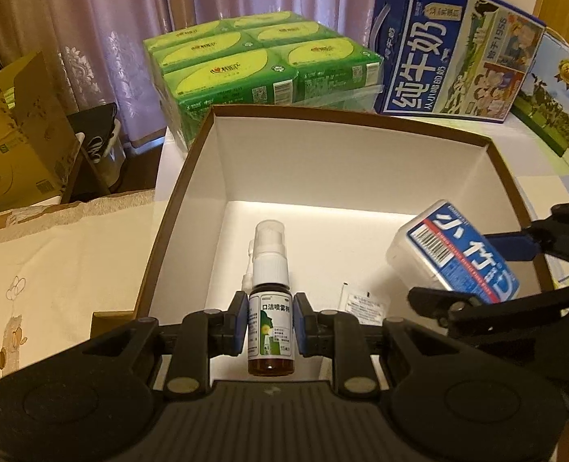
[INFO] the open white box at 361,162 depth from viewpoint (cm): 25
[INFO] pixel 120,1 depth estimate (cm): 82
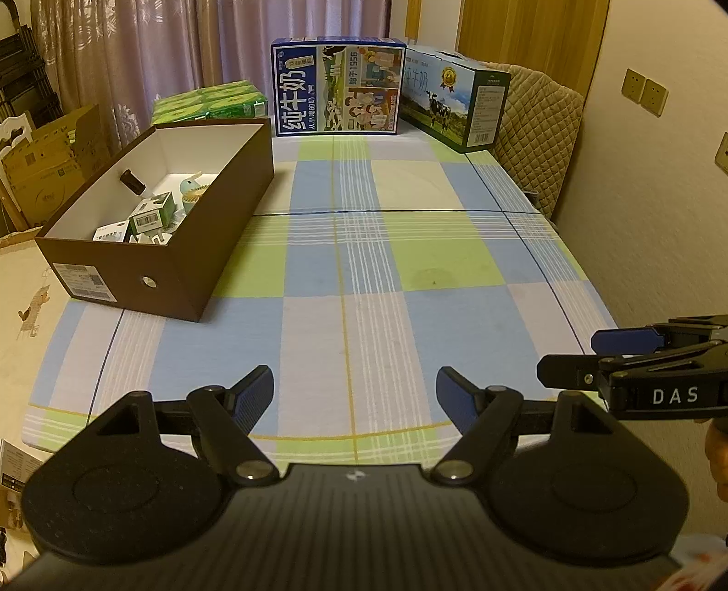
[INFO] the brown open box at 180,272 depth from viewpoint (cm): 31
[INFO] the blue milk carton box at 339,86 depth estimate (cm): 63
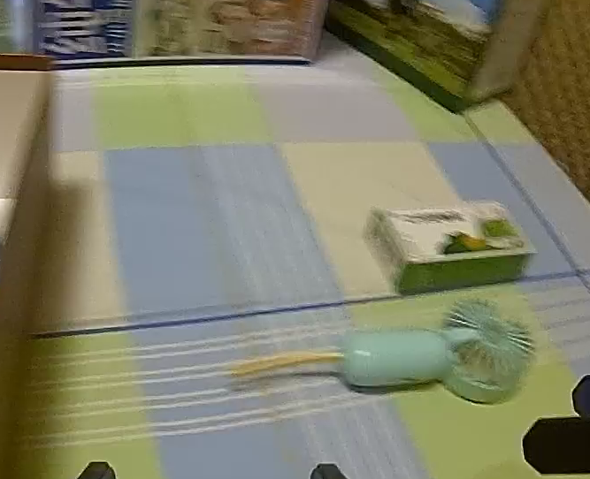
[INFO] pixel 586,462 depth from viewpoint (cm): 18
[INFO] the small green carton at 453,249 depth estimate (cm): 45
